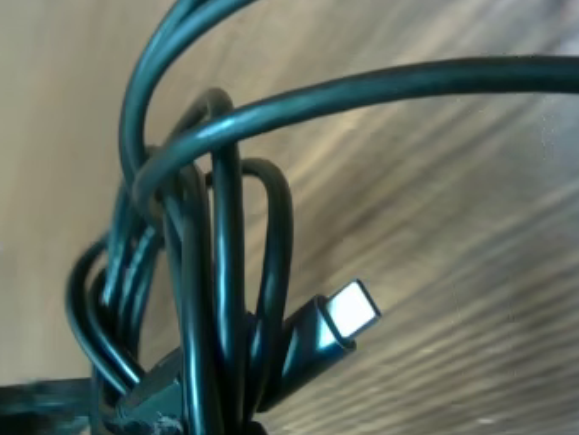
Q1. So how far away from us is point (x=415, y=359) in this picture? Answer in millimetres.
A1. 183 millimetres

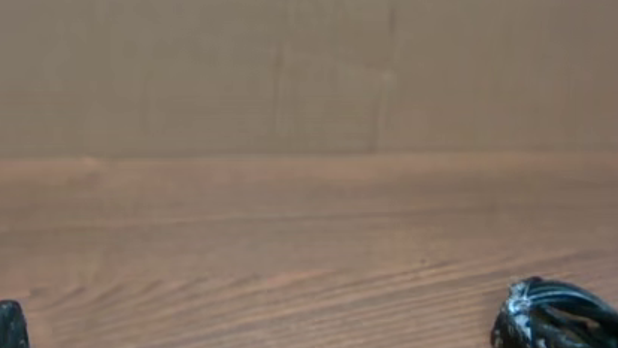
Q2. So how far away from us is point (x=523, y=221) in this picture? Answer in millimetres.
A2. 560 millimetres

